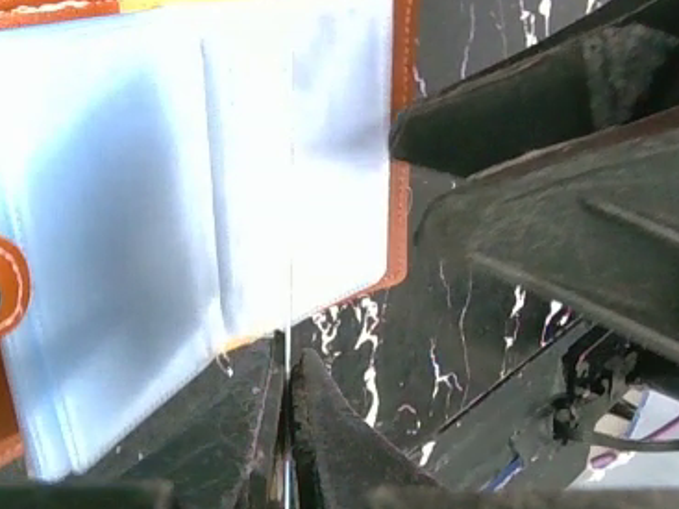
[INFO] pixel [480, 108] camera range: 19.8 centimeters.
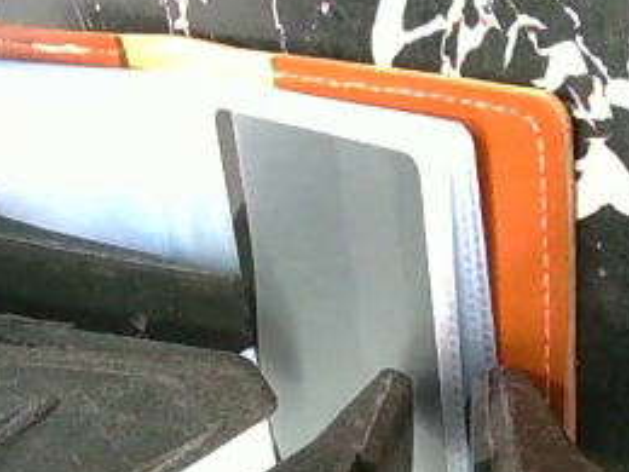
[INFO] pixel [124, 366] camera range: 15.9 centimeters.
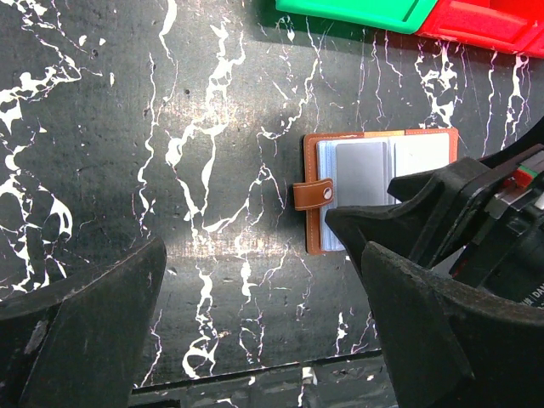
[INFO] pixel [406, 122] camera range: 31.0 centimeters.
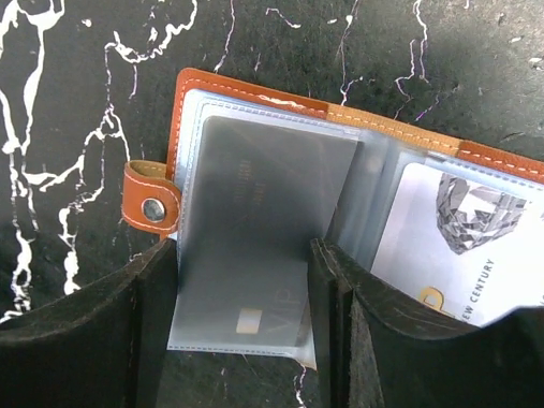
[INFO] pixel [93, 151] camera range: 18.6 centimeters.
